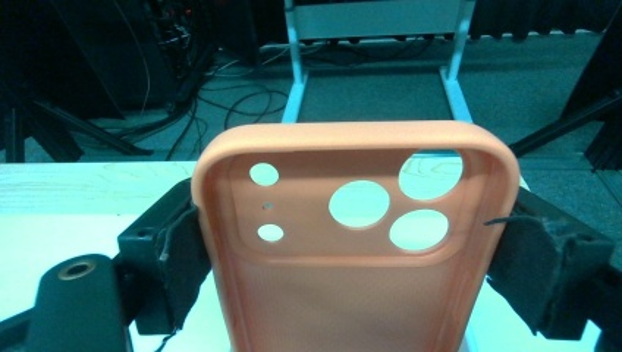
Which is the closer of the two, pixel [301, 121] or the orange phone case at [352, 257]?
The orange phone case at [352, 257], I think.
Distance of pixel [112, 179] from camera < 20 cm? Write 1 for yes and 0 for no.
0
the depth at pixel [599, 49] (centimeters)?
94 cm.
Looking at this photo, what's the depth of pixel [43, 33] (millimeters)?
Depth: 1082 mm.
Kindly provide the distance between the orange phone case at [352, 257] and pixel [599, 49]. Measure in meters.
About 1.26 m.
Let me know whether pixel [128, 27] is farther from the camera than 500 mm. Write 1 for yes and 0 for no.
1
